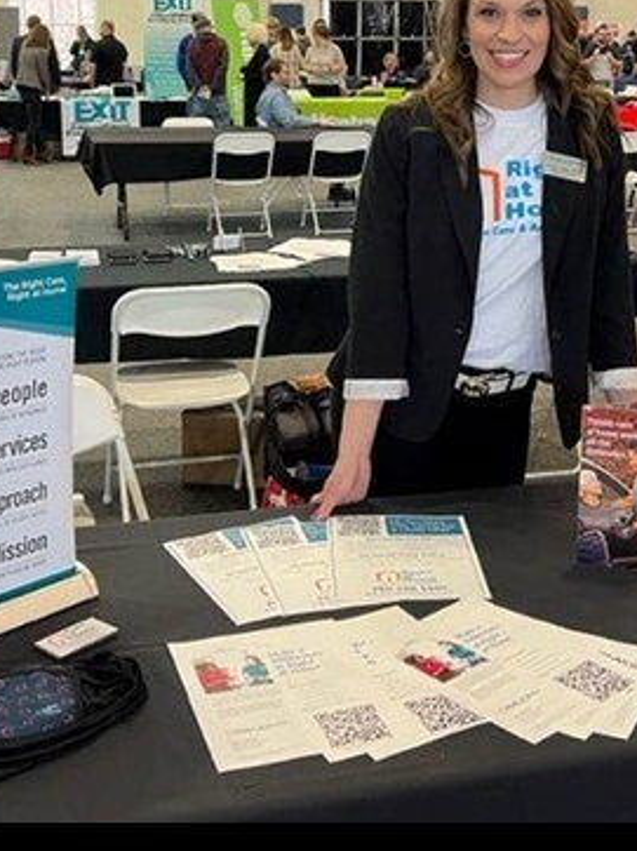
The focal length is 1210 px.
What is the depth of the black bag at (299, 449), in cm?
293.8
